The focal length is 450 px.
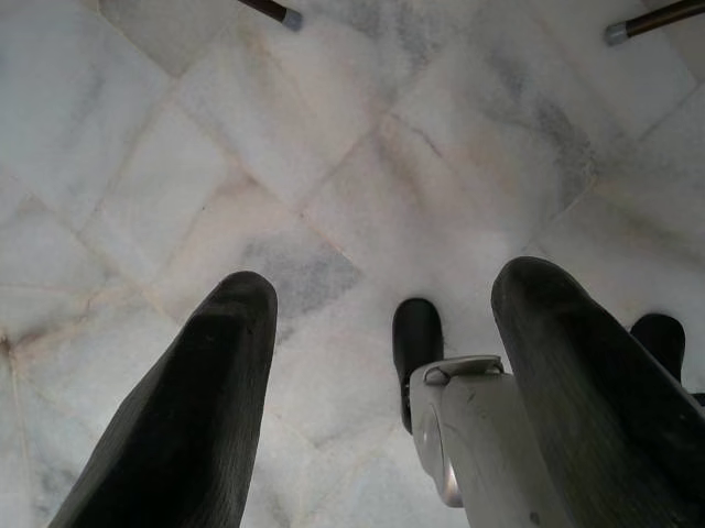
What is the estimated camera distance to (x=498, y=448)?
0.20 meters

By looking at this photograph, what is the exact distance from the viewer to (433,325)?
616 mm

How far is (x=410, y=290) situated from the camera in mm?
643

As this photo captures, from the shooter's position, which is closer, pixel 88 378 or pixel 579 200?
pixel 579 200

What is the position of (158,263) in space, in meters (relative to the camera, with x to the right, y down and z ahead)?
(-0.301, 0.000, 0.680)

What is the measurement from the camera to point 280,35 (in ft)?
2.15

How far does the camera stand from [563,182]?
628 millimetres

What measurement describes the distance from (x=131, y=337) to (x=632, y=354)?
0.74 meters

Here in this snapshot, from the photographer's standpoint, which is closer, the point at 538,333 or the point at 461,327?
the point at 538,333

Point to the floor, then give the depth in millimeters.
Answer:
(329, 165), 653 millimeters

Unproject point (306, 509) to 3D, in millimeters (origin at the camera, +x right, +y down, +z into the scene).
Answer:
(-74, 366, 663)

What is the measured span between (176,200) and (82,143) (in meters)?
0.18

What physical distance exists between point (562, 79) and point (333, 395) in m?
0.55

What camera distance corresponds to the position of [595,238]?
62.6cm

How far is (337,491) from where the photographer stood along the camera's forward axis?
65.7 cm

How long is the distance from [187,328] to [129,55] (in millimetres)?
759

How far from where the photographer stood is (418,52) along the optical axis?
0.64 meters

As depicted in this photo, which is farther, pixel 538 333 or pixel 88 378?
pixel 88 378
